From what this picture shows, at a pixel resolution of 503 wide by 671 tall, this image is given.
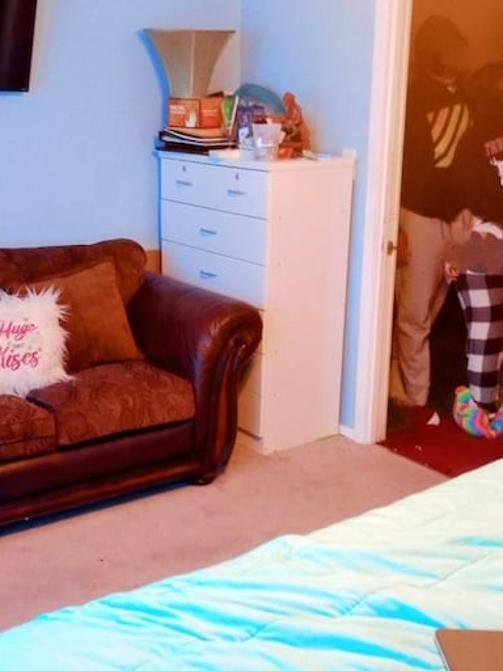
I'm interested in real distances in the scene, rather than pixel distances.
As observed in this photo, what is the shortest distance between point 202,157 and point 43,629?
9.22 ft

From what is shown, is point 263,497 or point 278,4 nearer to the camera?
point 263,497

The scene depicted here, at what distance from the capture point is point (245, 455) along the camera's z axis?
12.6ft

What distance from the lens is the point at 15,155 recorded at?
12.4ft

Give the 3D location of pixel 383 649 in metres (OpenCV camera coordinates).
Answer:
(0.19, 0.45, 1.30)

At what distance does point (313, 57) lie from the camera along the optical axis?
155 inches

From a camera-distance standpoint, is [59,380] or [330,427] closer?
[59,380]

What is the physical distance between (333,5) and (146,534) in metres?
2.29

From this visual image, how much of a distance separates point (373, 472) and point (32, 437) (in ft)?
4.72

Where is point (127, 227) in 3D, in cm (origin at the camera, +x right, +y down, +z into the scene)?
(-58, -50, 417)

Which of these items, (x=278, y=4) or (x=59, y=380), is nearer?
(x=59, y=380)

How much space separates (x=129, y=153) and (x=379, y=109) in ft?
3.80

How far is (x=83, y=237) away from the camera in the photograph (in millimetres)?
4046

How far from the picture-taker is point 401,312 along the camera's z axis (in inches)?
171

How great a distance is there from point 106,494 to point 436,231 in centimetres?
201

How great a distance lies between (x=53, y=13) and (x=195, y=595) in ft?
9.91

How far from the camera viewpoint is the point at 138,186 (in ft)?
13.7

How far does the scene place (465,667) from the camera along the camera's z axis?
1.27 meters

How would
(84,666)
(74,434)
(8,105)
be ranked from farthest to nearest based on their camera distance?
(8,105) > (74,434) > (84,666)

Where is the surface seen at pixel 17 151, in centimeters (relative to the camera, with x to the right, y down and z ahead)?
(-99, -78, 377)

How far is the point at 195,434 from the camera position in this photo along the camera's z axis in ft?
11.2

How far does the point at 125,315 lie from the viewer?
364 cm

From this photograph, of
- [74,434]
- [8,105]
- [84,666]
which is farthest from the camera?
[8,105]
